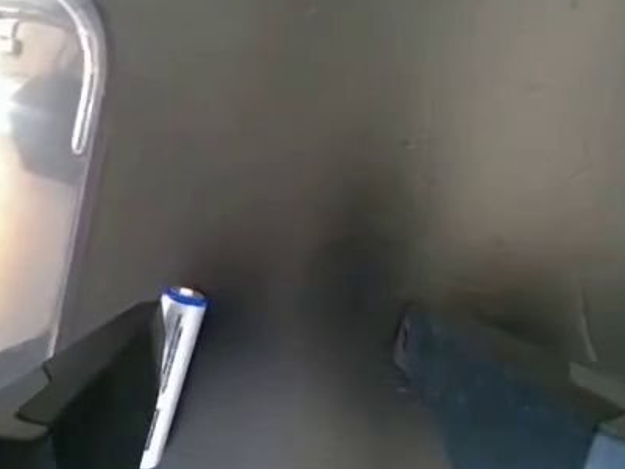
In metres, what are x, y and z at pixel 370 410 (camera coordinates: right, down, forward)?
(0.012, 0.037, 0.108)

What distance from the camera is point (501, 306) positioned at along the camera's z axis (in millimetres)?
105

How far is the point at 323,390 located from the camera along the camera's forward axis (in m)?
0.109

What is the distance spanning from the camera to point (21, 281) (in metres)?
0.110

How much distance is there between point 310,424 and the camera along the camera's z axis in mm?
110

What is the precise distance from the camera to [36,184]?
0.107m

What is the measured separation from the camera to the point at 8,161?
4.21 inches

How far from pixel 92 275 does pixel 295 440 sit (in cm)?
5.9

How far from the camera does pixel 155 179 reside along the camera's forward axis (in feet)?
0.346

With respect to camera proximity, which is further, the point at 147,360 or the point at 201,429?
the point at 201,429

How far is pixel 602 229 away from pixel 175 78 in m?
0.088

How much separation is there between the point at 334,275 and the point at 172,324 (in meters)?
0.036

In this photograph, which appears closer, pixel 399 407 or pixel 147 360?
pixel 147 360

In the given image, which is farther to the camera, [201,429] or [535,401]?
[201,429]

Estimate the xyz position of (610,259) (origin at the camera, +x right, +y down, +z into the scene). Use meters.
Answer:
(0.055, 0.005, 0.102)

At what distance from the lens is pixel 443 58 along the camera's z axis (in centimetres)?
10.0

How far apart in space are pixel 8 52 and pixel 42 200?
0.034 m

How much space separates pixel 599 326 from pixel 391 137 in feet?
0.176

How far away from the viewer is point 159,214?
0.106m

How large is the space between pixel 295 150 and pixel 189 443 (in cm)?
7.0

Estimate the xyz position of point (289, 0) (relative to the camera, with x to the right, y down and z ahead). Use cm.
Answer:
(-0.5, -4.6, 10.0)
